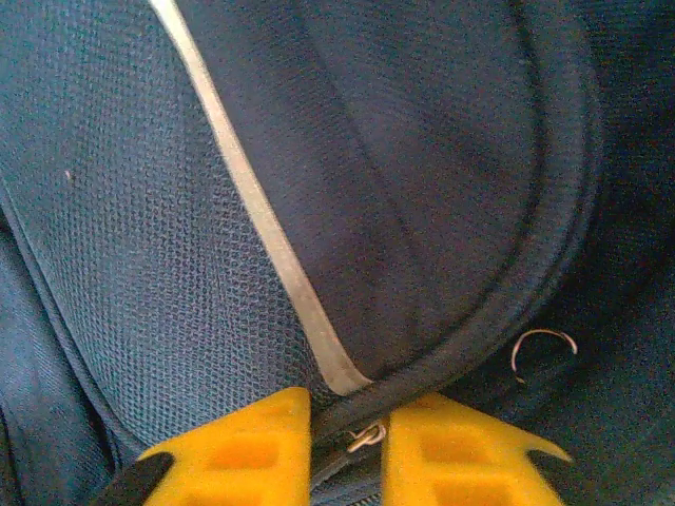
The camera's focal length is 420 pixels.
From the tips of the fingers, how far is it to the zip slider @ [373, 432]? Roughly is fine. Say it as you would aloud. One centimetre
